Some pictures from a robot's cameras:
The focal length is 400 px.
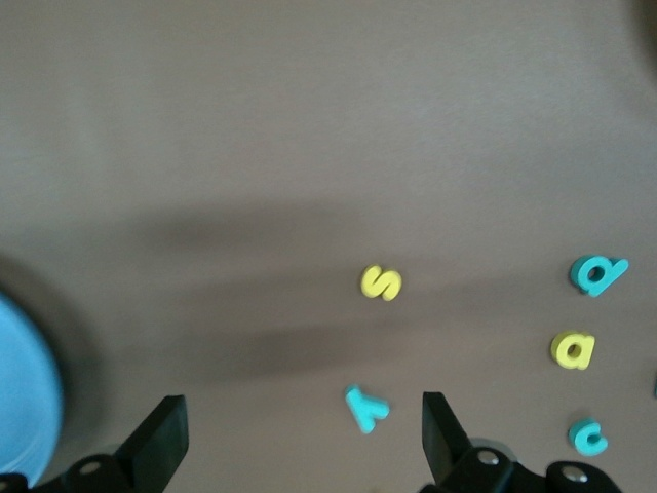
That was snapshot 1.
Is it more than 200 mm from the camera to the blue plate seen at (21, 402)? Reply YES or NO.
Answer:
YES
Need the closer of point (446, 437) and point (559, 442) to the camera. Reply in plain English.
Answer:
It looks like point (446, 437) is nearer.
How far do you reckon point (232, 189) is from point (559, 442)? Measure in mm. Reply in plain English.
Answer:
Approximately 299 mm.
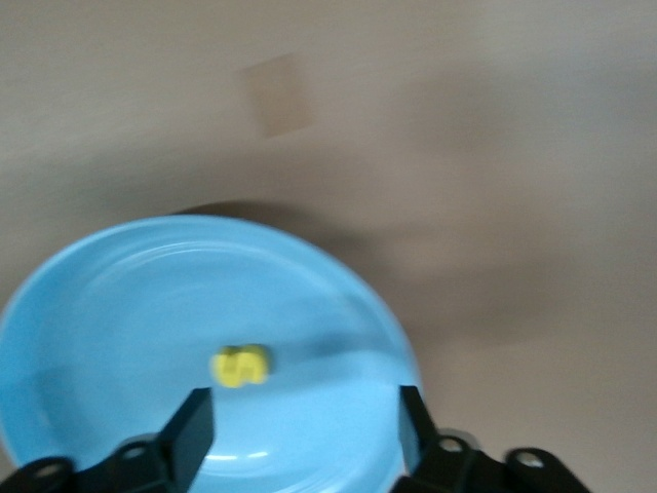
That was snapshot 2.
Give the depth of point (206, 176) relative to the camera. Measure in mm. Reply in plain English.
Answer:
I'd say 178 mm.
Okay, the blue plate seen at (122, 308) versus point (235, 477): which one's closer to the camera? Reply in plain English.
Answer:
The blue plate seen at (122, 308) is nearer the lens.
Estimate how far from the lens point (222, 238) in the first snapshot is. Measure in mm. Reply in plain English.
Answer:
Maybe 260 mm.
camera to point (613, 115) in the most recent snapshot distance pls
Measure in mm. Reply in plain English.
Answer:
Around 173 mm.
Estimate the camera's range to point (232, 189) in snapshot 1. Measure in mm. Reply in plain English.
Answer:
About 254 mm from the camera.
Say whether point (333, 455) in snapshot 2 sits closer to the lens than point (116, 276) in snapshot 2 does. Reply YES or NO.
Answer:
NO
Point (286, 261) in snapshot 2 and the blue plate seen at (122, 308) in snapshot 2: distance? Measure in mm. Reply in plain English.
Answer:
About 83 mm apart.
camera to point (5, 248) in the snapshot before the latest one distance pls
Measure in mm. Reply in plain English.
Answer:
259 mm.
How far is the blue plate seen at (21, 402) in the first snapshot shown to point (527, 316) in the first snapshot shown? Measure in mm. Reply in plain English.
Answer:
Roughly 354 mm in a straight line.
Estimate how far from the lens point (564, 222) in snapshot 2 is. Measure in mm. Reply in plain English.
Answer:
Looks like 187 mm.
